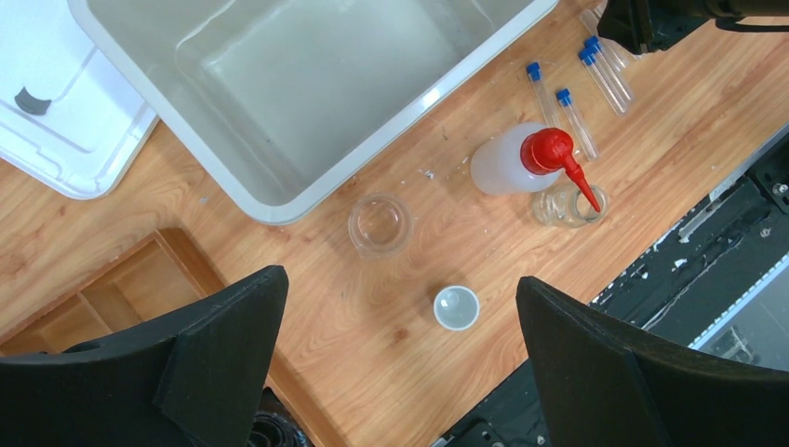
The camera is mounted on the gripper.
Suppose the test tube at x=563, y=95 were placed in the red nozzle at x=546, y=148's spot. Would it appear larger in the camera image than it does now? yes
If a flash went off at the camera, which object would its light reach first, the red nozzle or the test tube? the red nozzle
